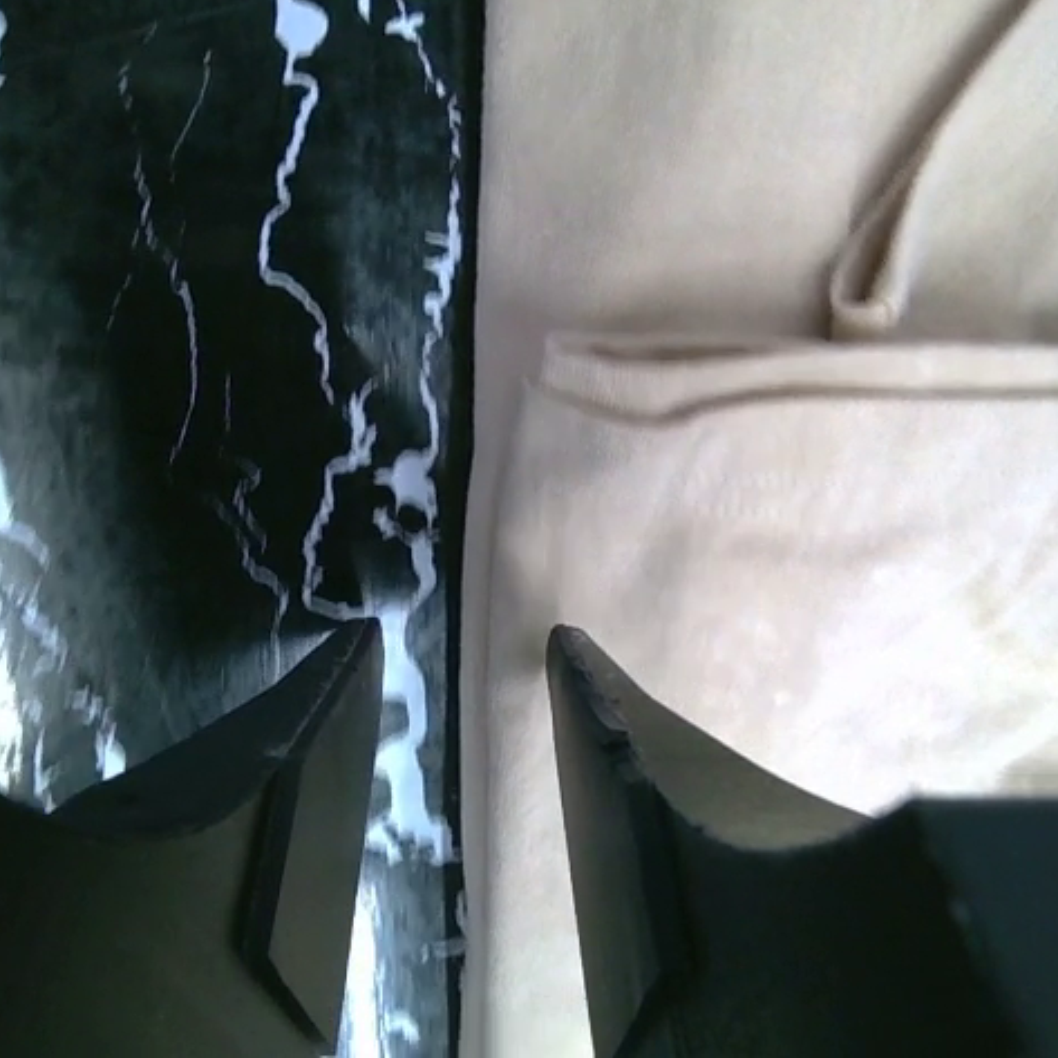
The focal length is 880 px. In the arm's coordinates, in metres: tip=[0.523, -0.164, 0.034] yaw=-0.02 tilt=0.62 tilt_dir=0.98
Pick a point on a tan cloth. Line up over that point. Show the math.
Tan cloth: at (891, 564)
Where the gripper would land: (439, 612)
Error right in the image ≈ 0.077 m
Error up in the image ≈ 0.011 m
Image right, in the arm's axes = (cos(yaw), sin(yaw)) = (cos(-0.02), sin(-0.02)) = (1.000, -0.020)
Image up, in the arm's axes = (-sin(yaw), cos(yaw)) = (0.020, 1.000)
Move = error right × image right + error up × image up = 0.077 × (1.000, -0.020) + 0.011 × (0.020, 1.000) = (0.077, 0.009) m
Target = tip + move = (0.523, -0.164) + (0.077, 0.009) = (0.600, -0.155) m
Distance to move = √(0.077² + 0.009²) = 0.078 m
Already lined up (within 0.02 m)? 0.078 ≥ 0.02, so no
